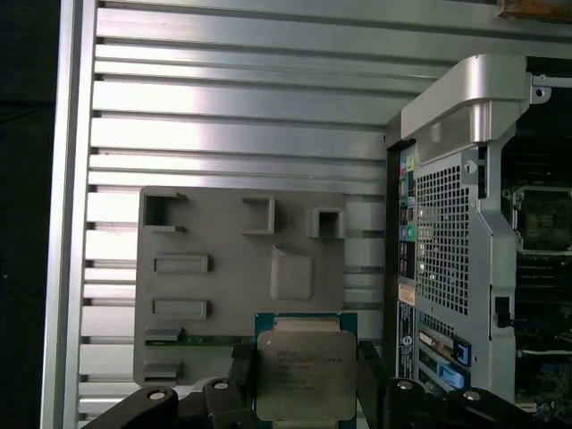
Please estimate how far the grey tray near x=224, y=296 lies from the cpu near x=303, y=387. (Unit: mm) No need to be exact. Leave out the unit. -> 236
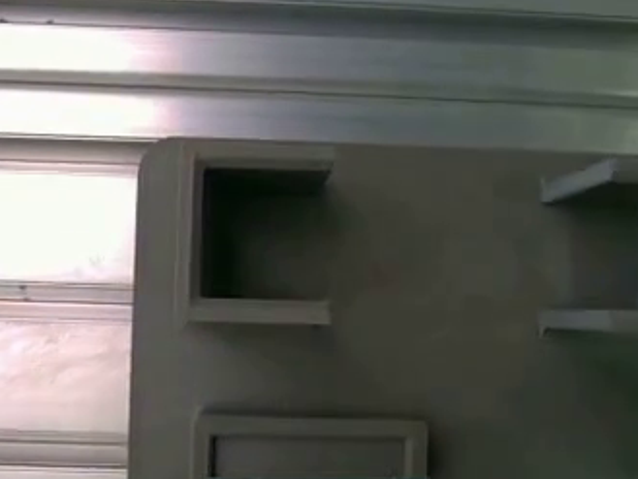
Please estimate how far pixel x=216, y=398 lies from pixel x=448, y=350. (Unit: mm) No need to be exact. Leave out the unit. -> 62
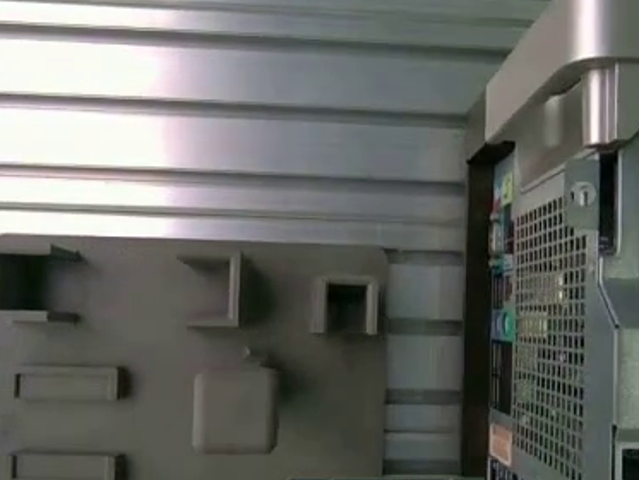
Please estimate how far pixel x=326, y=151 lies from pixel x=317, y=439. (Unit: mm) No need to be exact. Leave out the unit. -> 162
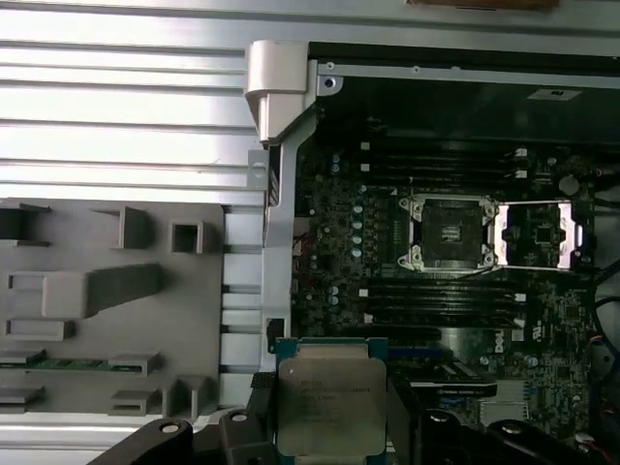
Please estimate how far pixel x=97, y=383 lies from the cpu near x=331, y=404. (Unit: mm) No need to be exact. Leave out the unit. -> 318
